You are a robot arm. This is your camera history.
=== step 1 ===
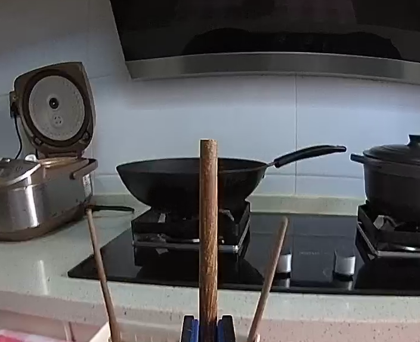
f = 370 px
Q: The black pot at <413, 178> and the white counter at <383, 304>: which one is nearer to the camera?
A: the white counter
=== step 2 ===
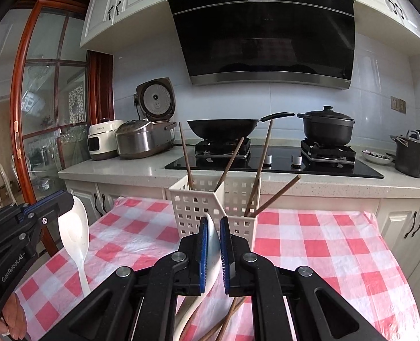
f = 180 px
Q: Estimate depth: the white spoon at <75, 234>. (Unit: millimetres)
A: approx. 125 millimeters
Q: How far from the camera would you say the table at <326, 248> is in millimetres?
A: approx. 294 millimeters
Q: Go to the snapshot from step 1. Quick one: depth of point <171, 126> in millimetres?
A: approx. 1047 millimeters
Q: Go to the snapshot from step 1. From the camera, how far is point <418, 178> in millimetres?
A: approx. 573 millimeters
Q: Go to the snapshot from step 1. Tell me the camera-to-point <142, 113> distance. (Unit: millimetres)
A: approx. 1059 millimeters
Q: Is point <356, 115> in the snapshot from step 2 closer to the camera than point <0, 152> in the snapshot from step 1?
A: yes
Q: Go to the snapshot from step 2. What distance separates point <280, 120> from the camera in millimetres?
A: approx. 935 millimeters
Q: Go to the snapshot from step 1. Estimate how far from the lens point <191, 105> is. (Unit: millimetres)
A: approx. 1029 millimeters
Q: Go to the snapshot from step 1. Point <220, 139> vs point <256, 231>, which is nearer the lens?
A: point <256, 231>
